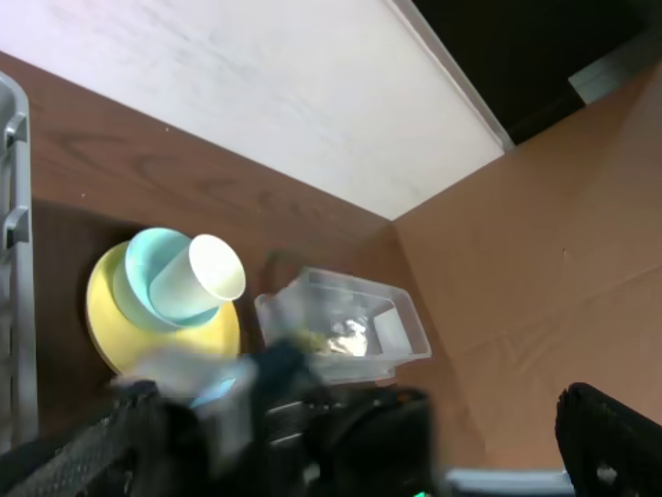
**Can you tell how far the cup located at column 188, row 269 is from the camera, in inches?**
18.1 inches

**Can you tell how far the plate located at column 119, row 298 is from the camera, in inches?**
18.4 inches

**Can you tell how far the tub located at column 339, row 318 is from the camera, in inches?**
29.7 inches

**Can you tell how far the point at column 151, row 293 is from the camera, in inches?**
19.2 inches

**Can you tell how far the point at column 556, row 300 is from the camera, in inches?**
38.9 inches

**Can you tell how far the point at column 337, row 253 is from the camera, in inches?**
36.3 inches

